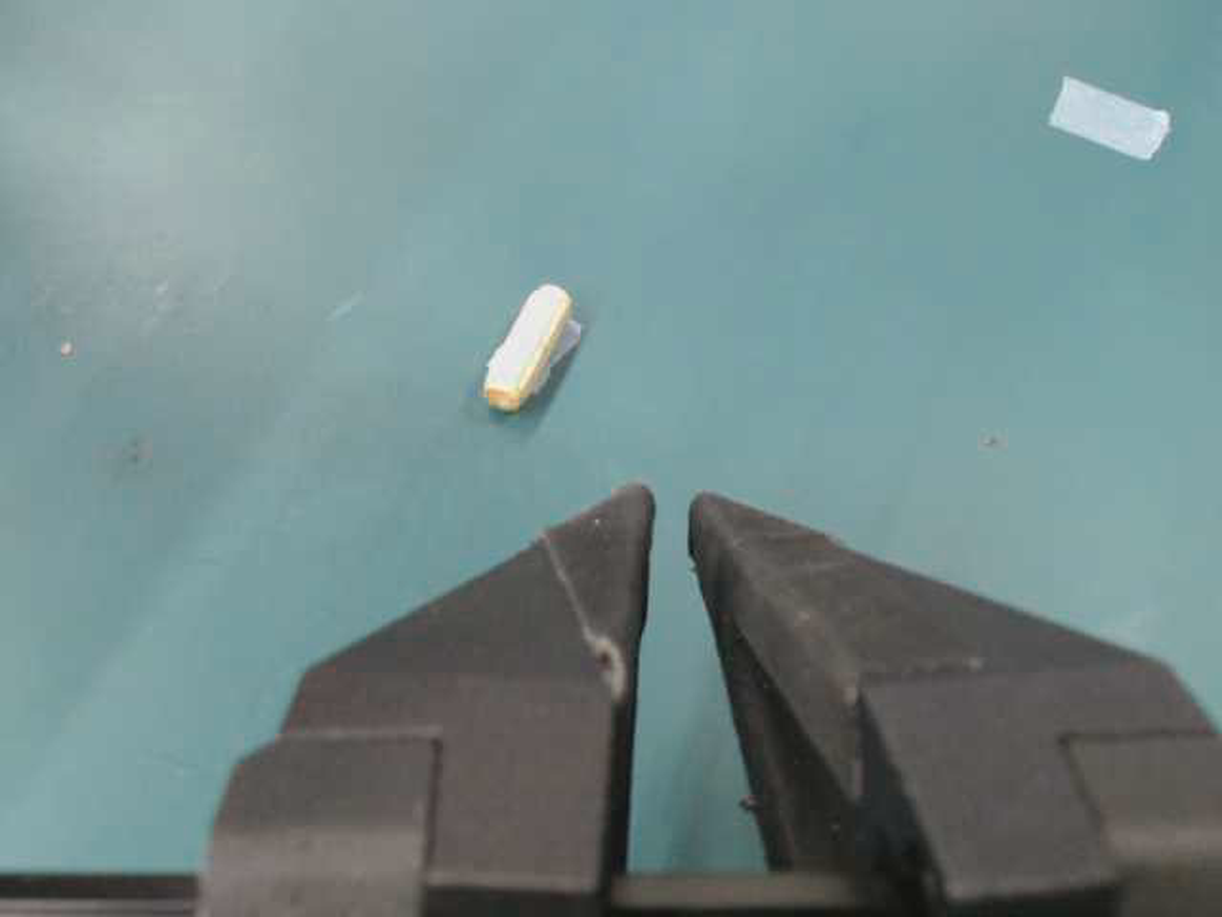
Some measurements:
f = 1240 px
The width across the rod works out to 0.012 meters.
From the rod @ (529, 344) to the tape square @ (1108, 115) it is 0.182 meters.
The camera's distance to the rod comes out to 0.246 meters.
